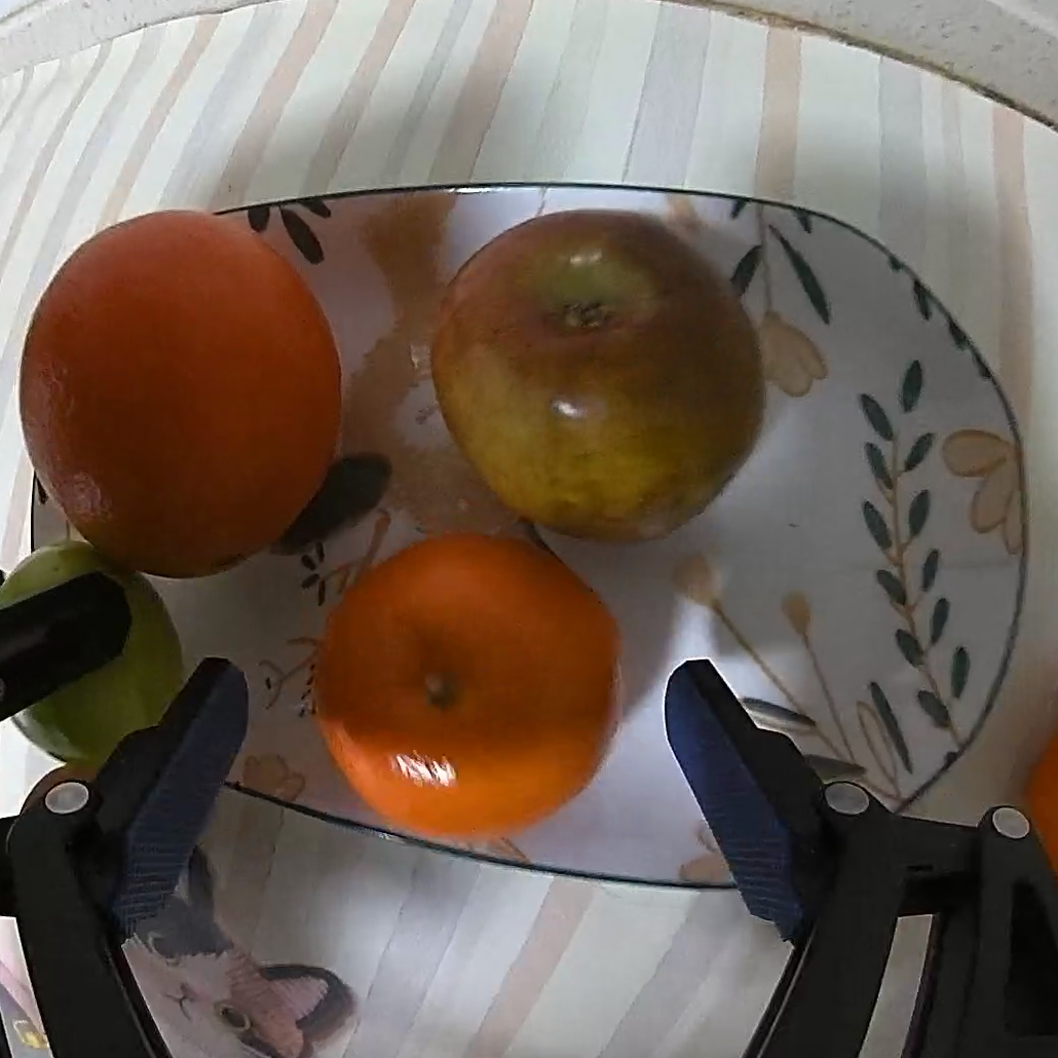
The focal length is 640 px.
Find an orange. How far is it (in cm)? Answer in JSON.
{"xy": [466, 665], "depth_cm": 10.8}
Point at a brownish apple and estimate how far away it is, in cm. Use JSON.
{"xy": [592, 354], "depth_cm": 9.7}
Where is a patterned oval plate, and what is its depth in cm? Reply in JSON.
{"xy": [848, 587], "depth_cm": 13.2}
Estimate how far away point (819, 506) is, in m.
0.137
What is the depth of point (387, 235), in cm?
15.8
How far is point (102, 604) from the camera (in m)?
0.123
